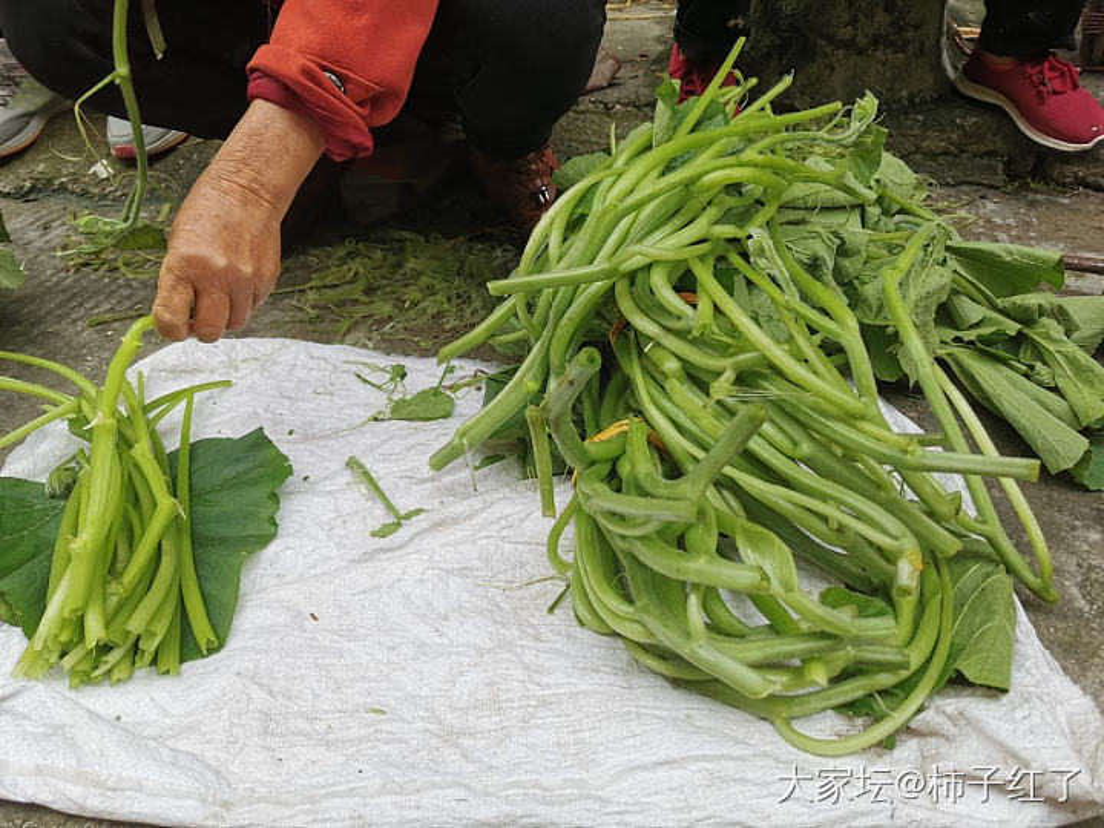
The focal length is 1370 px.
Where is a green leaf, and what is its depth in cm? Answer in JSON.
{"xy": [230, 520], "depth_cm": 106.5}
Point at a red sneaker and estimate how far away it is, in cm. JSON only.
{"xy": [1037, 98], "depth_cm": 155.4}
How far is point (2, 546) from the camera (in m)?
1.016
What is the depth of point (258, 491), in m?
1.084
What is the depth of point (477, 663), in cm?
98.9
